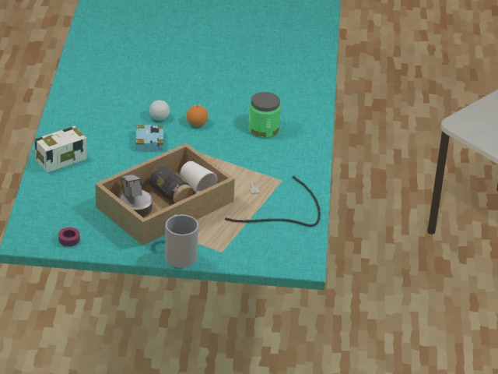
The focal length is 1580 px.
How far is it from the box at 149,138 over to the cup at 198,176?
My estimate is 0.29 metres.
How far is it from the mug at 181,241 over to the point at 123,226?
My estimate is 0.22 metres.
How far is it from the point at 201,284 over to the point at 460,195?
My estimate is 1.07 metres.
How far is it from the point at 292,226 over to the point at 191,222?
My estimate is 0.30 metres.
